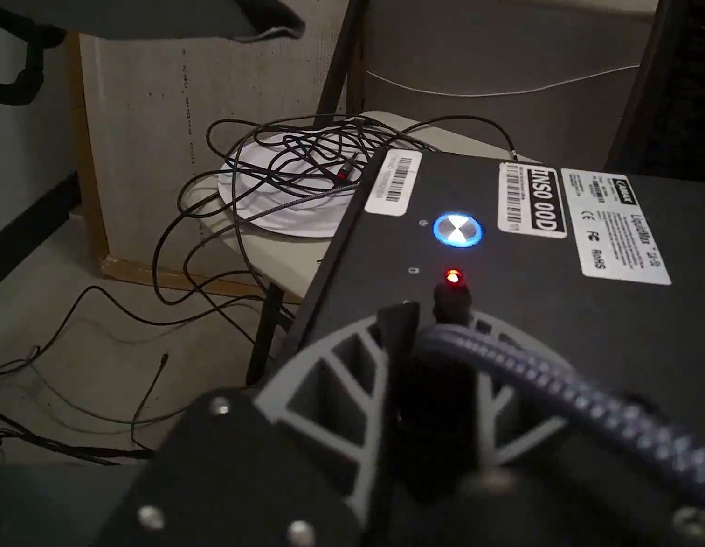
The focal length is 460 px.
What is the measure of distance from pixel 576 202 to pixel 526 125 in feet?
2.93

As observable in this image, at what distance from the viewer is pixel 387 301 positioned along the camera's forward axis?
13.9 cm

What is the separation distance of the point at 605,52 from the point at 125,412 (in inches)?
46.86

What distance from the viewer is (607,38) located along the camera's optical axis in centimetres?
79.3

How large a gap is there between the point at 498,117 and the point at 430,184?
888 mm

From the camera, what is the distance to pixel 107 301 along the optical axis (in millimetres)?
1097

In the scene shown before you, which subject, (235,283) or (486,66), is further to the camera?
(235,283)

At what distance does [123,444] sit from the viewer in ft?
2.75

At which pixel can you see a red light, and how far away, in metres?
(453, 277), 0.143 metres

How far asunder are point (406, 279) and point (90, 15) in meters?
0.11

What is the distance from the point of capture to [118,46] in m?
0.88

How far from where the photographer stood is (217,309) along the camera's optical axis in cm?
107.3

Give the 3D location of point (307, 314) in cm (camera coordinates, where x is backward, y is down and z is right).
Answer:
(-13.7, 1.2, -1.4)

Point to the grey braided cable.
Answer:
[672, 447]

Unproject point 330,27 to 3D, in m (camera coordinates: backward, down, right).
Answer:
(-0.761, -0.435, -0.050)

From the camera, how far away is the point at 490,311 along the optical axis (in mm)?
134

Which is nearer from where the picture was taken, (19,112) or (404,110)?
(404,110)

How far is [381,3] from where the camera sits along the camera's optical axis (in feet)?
2.84

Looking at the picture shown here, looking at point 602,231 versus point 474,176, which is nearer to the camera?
point 602,231
